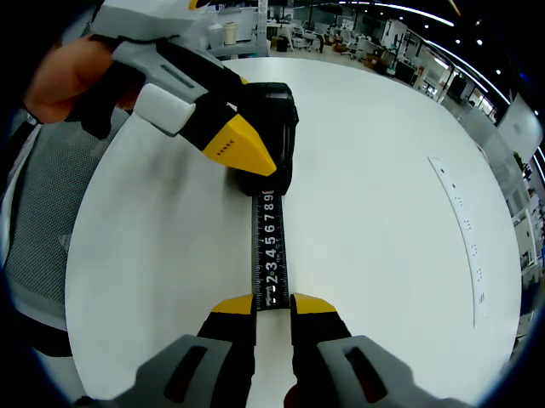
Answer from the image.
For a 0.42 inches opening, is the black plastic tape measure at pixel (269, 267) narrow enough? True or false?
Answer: False
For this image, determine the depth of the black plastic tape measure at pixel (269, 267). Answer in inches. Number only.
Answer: 4.7
